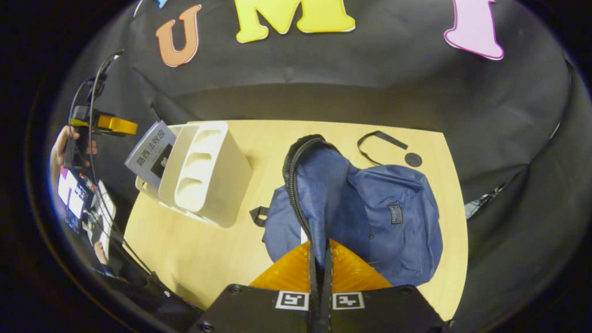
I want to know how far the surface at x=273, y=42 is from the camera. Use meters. 0.412 m
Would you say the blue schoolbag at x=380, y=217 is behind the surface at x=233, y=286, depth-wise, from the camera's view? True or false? true
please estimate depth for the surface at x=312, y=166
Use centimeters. 16.3 cm
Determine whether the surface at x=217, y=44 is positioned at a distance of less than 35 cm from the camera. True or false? false
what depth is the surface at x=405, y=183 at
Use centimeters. 37.4 cm
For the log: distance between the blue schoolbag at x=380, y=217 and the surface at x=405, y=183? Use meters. 0.110 m
